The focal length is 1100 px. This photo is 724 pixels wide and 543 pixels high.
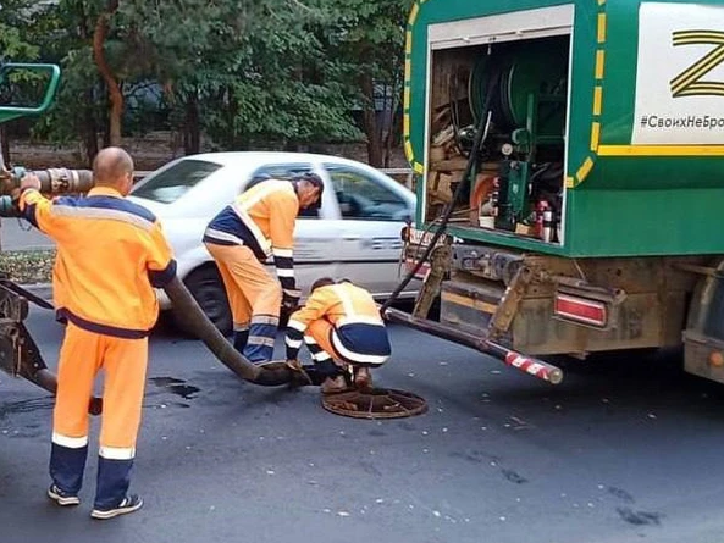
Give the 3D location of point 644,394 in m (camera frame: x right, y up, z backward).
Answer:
(1.89, -0.83, -7.55)

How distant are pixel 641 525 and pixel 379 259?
14.0 ft

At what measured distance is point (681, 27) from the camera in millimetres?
6146

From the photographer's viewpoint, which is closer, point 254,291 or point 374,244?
point 254,291

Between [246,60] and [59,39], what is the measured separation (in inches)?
107

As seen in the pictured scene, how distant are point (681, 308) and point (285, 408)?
2.54 meters

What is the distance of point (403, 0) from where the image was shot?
50.4ft

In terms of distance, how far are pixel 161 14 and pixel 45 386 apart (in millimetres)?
7969

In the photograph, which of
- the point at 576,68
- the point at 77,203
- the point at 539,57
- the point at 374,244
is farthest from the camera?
the point at 374,244

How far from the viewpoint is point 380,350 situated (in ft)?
22.2

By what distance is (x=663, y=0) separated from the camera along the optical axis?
6074mm

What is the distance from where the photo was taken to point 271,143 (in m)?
17.8

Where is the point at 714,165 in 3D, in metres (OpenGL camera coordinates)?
(2.01, 0.61, -6.41)

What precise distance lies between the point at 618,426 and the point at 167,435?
2718 mm

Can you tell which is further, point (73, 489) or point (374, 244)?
point (374, 244)

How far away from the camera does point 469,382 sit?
25.0 feet

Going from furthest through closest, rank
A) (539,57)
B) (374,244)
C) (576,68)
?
(374,244), (539,57), (576,68)

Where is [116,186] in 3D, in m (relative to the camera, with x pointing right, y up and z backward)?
(-1.11, 0.39, -4.92)

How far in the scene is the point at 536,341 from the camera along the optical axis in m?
6.68

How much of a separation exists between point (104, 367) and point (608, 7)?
10.6 ft

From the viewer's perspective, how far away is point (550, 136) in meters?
7.30

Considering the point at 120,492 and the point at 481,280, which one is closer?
the point at 120,492

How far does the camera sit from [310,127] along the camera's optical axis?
17.4 meters
